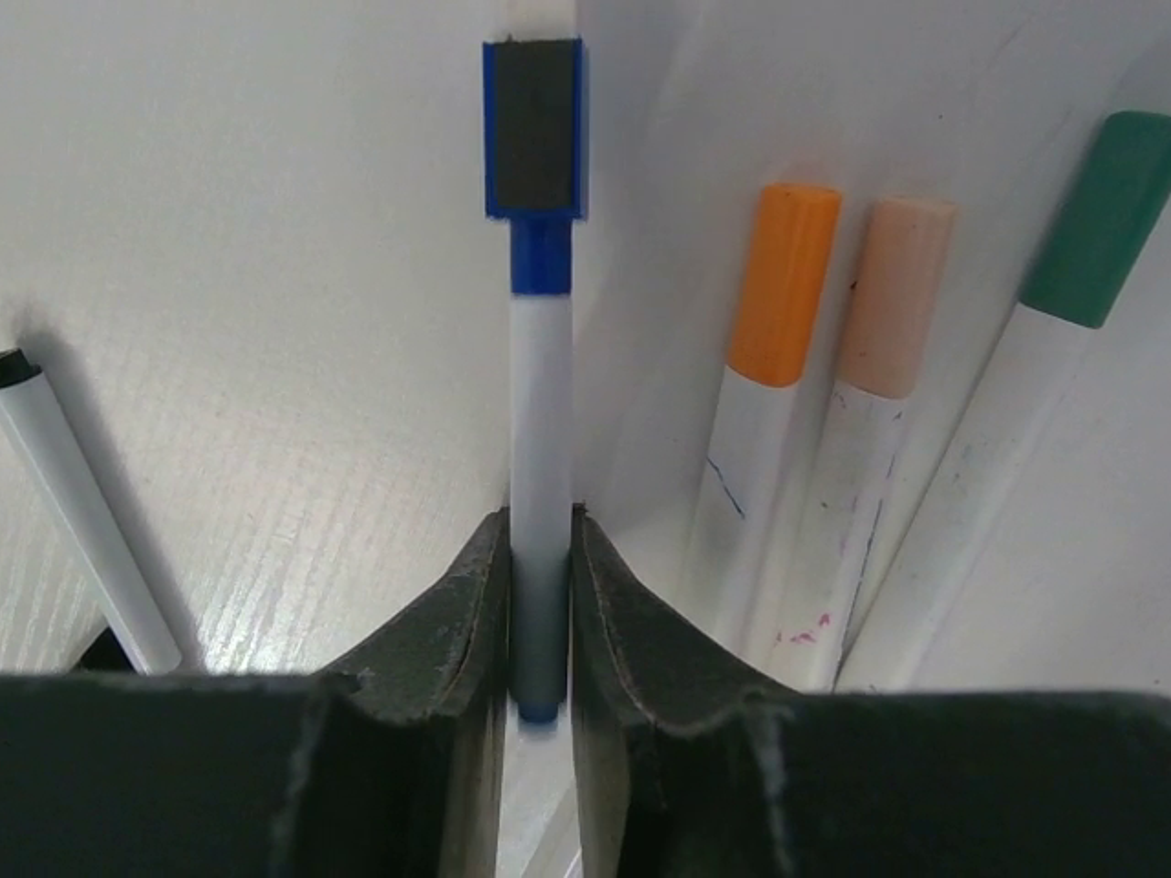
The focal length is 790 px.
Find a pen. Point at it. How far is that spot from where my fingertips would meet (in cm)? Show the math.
Where the fingertips would meet: at (539, 528), depth ≈ 14.9 cm
Pen: at (1142, 147), depth ≈ 11.2 cm
Ahead = object depth − fingertip depth = 11.2 − 14.9 = -3.7 cm
Right of the fingertips ≈ 8.7 cm
Down from the fingertips ≈ -5.9 cm
Straight-line distance = √(ahead² + right² + down²) = √((-3.7)² + 8.7² + (-5.9)²) = 11.1 cm
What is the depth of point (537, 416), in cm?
11.6
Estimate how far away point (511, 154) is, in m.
0.104
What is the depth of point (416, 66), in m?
0.120
